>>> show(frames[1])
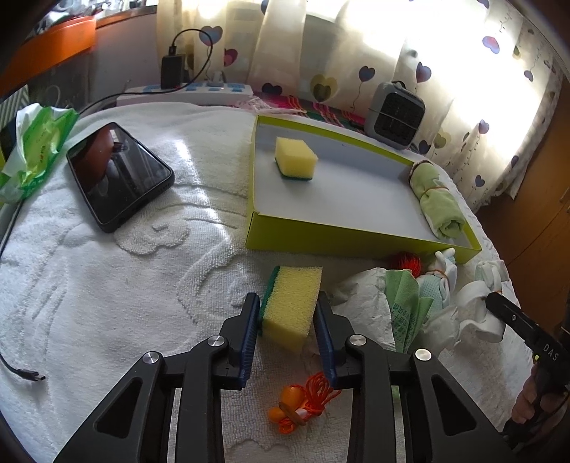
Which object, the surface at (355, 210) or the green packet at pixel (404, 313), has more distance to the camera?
the surface at (355, 210)
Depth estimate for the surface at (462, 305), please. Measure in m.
0.139 meters
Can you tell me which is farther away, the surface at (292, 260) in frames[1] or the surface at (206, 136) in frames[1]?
the surface at (206, 136) in frames[1]
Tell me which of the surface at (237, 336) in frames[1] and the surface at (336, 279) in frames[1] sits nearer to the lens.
the surface at (237, 336) in frames[1]
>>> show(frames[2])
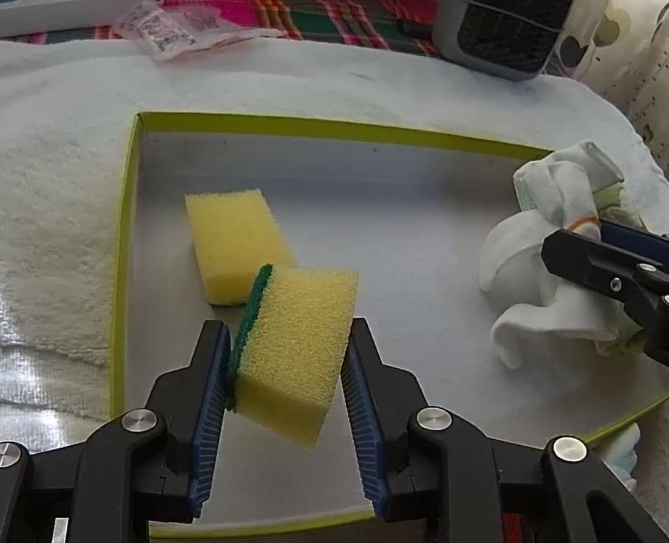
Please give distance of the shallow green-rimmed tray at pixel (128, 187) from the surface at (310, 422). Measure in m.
0.099 meters
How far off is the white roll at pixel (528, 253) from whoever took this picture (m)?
0.182 meters
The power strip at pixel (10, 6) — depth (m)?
0.210 meters
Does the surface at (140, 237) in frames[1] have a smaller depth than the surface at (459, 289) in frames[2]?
yes
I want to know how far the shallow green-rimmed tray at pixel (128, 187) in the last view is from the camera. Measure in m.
0.143 meters
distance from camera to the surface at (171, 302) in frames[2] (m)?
0.156 meters
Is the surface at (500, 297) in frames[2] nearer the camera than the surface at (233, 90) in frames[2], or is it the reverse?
the surface at (500, 297) in frames[2]
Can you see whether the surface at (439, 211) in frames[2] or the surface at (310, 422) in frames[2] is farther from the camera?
the surface at (439, 211) in frames[2]
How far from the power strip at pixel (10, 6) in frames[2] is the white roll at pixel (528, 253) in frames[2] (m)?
0.345 meters
